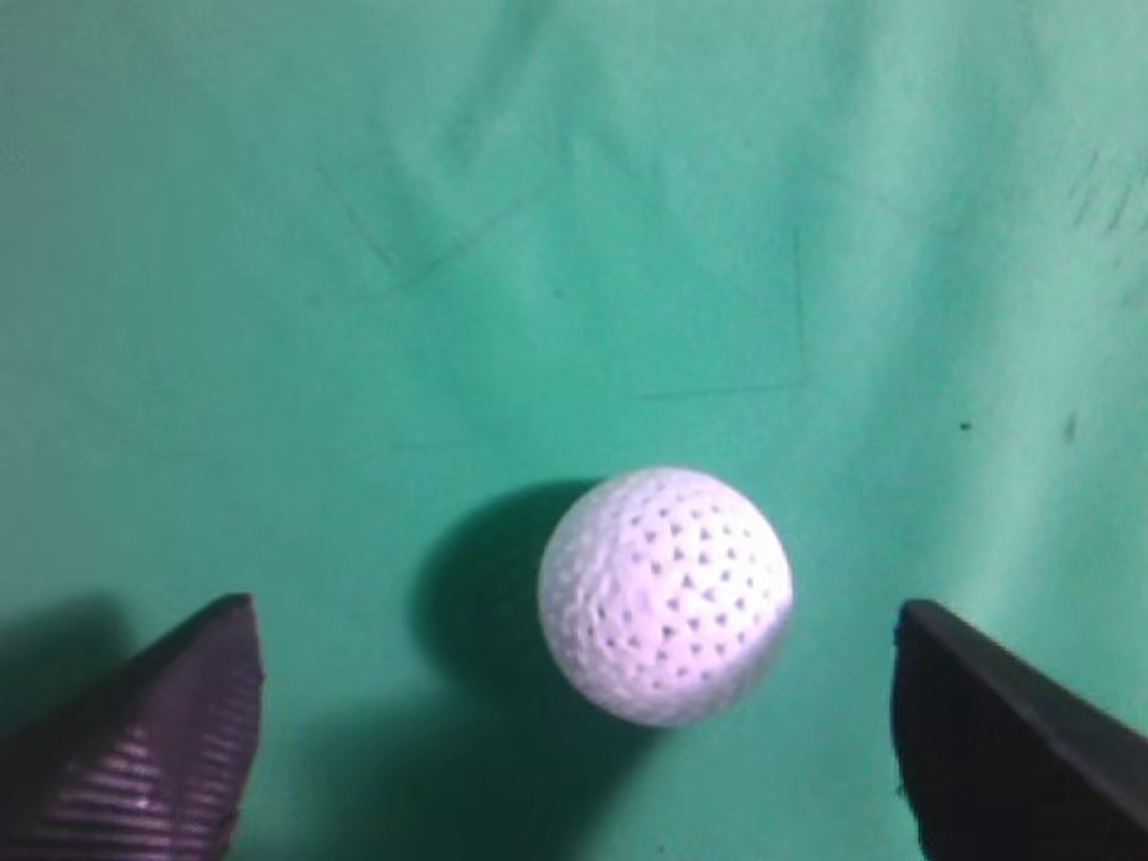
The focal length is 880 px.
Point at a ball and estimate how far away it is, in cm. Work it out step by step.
Position in the image: (664, 578)
Endpoints: (624, 474), (705, 716)
Span in the image = √((705 - 624)² + (716 - 474)²) = 255 px
Real span ≈ 3.7 cm
Depth = focal length · real span / span in the image = 880 · 3.7 / 255 = 12.8 cm
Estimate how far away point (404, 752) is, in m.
0.163
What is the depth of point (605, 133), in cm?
16.5
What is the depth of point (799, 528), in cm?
16.6
